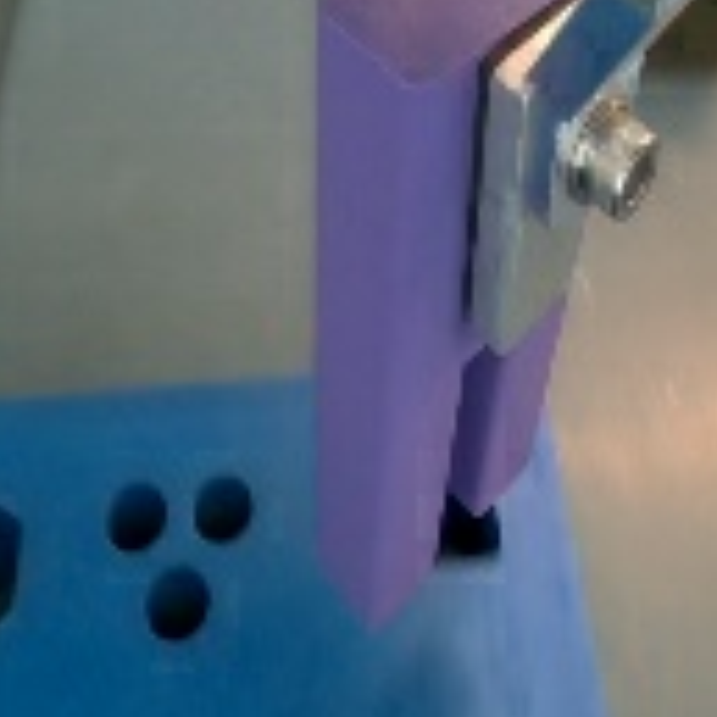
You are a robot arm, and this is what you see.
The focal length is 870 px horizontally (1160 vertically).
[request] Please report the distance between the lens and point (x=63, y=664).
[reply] ~9.8 in
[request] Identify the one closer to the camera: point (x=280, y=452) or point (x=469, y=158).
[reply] Point (x=469, y=158)
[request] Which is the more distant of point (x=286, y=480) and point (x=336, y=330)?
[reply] Point (x=286, y=480)
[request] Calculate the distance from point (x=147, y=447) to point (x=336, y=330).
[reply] ~5.8 in
